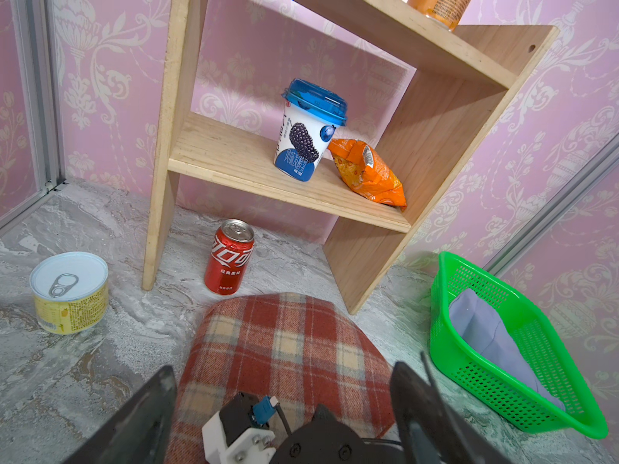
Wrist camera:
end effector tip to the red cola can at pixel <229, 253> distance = 31.8 cm.
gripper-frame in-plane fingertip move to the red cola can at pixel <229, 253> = 8.5 cm to the left / 12.7 cm down.
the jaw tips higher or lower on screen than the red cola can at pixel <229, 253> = Lower.
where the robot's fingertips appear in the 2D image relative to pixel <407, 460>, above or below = Above.
